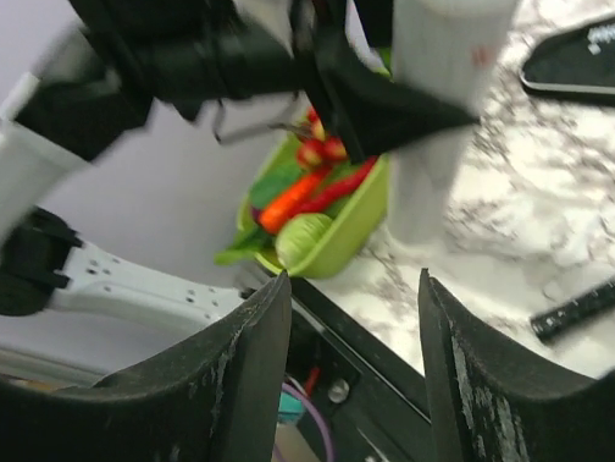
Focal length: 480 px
fingertips to the white shaft at (21, 165) under 20 centimeters? (yes/no)

No

